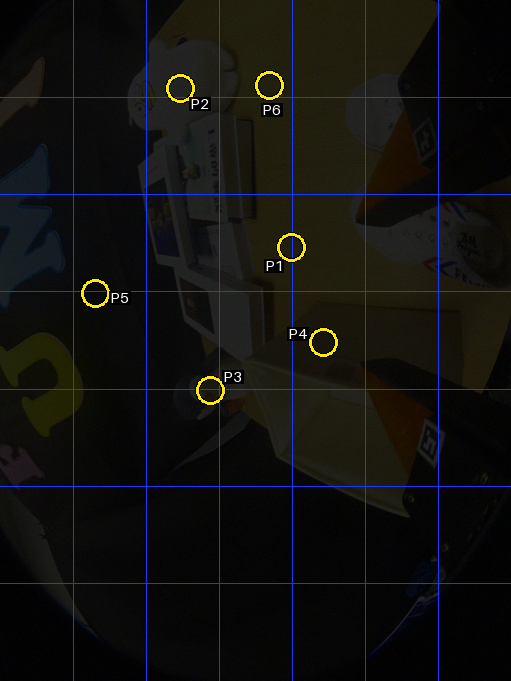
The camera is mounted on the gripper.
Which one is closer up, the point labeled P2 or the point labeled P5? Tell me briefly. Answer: The point labeled P2 is closer to the camera.
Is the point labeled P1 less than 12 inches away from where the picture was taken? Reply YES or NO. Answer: NO
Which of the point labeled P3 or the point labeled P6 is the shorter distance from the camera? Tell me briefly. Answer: The point labeled P6 is closer to the camera.
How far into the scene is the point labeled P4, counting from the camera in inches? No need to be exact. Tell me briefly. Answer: 12 inches, roughly.
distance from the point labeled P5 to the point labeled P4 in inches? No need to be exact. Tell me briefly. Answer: approx 28 inches
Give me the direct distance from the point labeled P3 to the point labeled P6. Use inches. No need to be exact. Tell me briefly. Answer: Around 23 inches, point to point.
